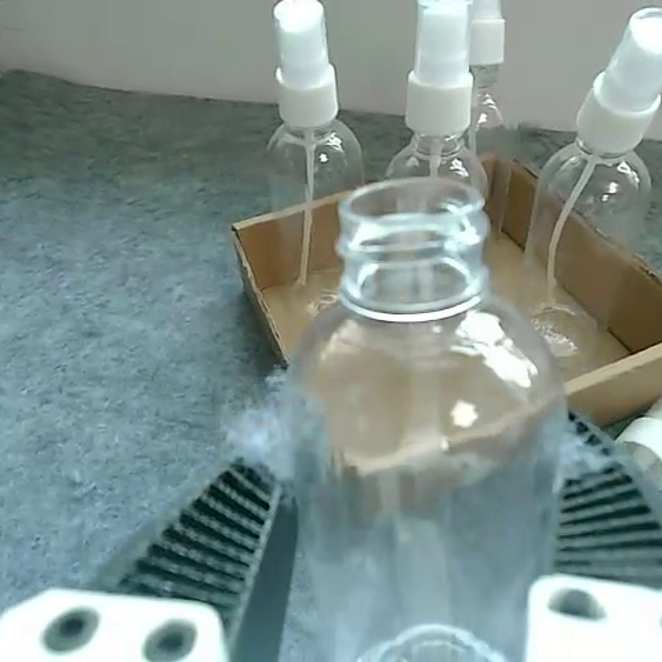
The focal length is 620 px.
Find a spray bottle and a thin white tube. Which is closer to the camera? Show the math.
Spray bottle: pixel (315, 155), depth ≈ 24.9 cm
Thin white tube: pixel (590, 162), depth ≈ 21.9 cm
Comparison: 21.9 < 24.9
Answer: thin white tube
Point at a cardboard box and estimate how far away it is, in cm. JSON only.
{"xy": [640, 368], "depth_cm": 23.3}
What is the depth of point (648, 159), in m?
0.398
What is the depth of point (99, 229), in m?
0.373
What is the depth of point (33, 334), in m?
0.313
